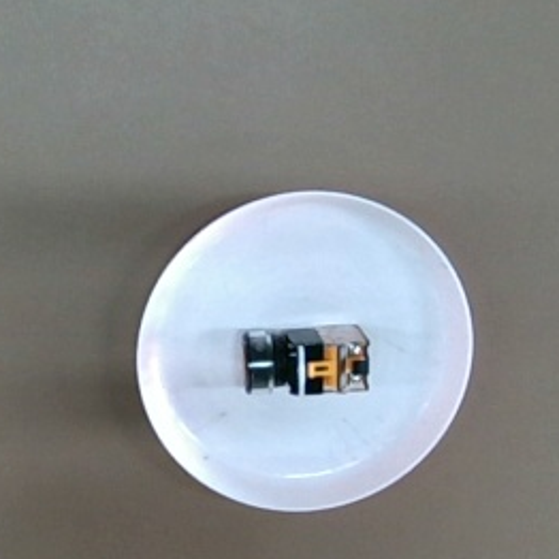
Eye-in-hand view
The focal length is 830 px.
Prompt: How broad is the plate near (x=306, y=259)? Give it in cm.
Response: approximately 18.4 centimeters

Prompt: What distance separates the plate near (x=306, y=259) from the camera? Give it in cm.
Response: approximately 45.3 centimeters

